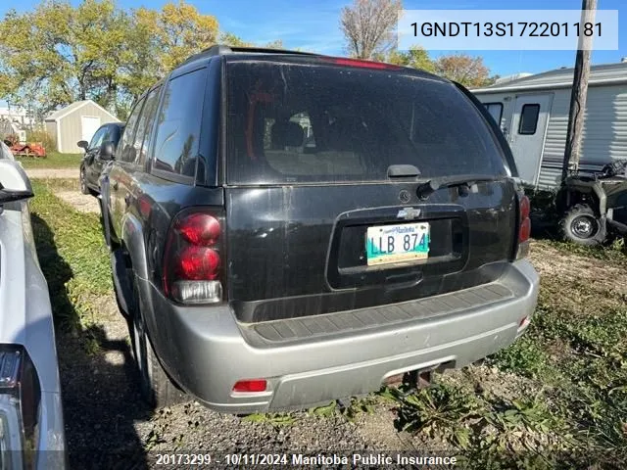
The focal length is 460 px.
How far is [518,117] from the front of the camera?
37.2ft

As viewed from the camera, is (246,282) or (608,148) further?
(608,148)

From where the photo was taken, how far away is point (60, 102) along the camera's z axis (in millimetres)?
39688

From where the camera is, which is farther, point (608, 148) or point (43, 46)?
point (43, 46)

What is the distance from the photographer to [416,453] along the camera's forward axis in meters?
2.39

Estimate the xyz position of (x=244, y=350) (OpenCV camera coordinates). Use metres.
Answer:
(-0.27, 0.45, 1.80)

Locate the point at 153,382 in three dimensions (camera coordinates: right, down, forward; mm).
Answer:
(-859, 791, 2469)

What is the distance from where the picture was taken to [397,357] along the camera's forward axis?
206cm

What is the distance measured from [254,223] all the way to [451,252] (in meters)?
1.06

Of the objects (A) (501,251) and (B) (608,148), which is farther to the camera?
(B) (608,148)

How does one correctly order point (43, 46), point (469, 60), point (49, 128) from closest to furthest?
point (49, 128) → point (43, 46) → point (469, 60)

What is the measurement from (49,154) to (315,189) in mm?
29599

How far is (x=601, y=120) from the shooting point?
966cm

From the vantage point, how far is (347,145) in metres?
2.15

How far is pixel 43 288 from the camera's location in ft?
6.10

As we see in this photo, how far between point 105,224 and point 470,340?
3.60 metres

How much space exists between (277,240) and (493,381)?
198 cm

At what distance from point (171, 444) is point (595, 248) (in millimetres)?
6515

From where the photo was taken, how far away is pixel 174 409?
8.77 ft

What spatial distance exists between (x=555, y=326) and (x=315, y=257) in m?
2.79

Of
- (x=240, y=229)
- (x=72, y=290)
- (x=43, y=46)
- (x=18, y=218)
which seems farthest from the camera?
(x=43, y=46)

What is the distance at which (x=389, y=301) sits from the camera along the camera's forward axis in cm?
222

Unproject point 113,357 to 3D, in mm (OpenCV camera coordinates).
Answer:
(-1398, 858, 3213)
